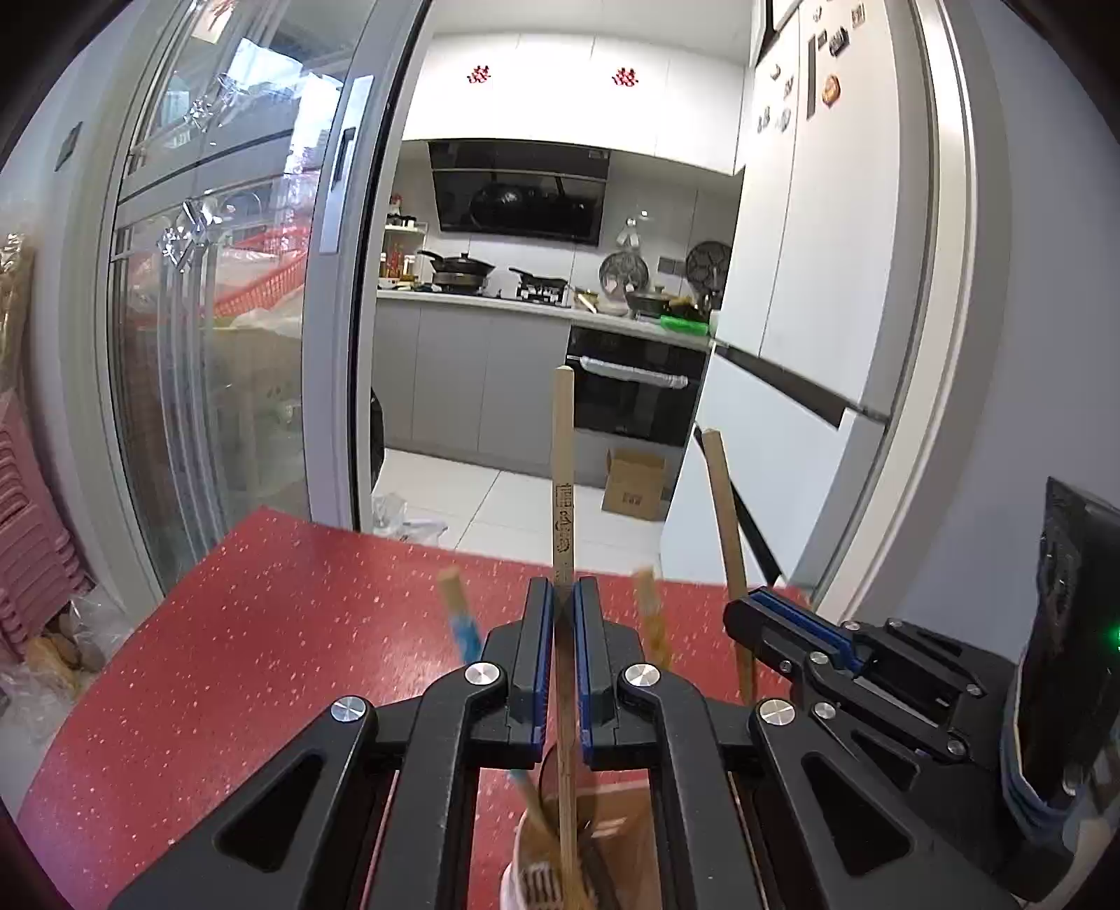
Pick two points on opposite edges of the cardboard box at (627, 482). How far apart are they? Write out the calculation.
True span ≈ 23.2 cm
Endpoints: (607, 480), (662, 487)
Span in the image = √((662 - 607)² + (487 - 480)²) = 55 px
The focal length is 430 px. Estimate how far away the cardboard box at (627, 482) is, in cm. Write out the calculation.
Distance from the camera = focal length · true span / span in the image = 430 · 23.2 / 55 = 181.4 cm
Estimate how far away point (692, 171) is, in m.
1.727
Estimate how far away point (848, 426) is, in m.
0.489
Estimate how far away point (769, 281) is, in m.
0.834
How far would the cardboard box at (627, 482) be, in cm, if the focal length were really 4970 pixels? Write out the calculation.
Distance from the camera = focal length · true span / span in the image = 4970 · 23.2 / 55 = 2096.4 cm
